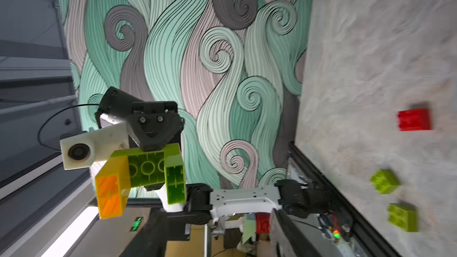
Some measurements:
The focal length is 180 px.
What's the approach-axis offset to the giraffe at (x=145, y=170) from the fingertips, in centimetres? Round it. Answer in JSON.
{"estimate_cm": 7}
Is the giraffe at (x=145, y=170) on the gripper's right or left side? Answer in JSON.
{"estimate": "left"}
